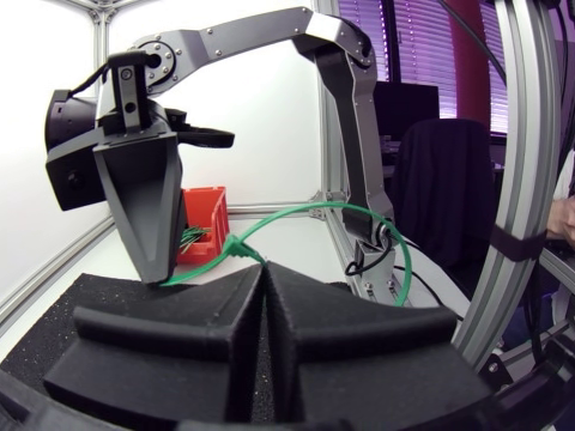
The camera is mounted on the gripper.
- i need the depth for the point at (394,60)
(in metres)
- about 2.104 metres
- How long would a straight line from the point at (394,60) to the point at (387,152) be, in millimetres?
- about 1151 millimetres
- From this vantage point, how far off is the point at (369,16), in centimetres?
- about 199.3 centimetres
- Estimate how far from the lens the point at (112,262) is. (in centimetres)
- about 57.7 centimetres
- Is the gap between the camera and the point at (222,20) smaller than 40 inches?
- yes
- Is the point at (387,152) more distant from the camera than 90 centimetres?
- yes
